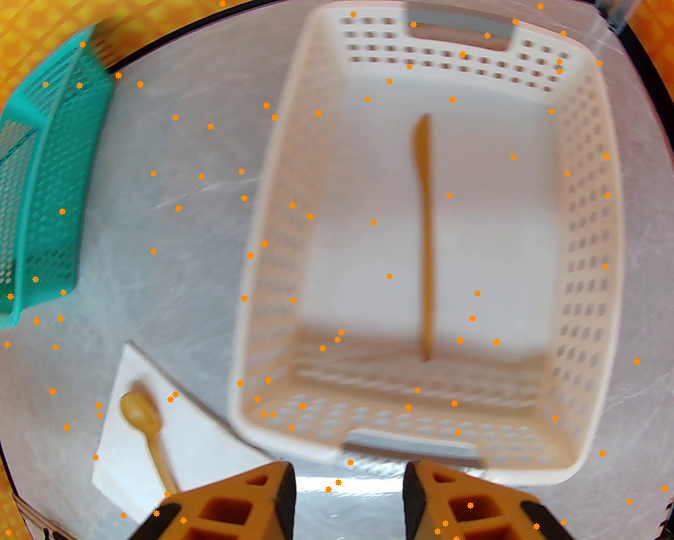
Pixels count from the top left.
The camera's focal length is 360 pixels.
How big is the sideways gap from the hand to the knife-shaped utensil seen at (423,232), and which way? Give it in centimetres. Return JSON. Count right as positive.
{"right_cm": 5.8}

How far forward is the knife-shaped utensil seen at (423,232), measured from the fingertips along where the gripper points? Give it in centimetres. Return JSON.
{"result_cm": 18.4}

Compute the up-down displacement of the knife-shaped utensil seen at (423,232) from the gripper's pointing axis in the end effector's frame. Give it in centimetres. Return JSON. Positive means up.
{"up_cm": 0.7}

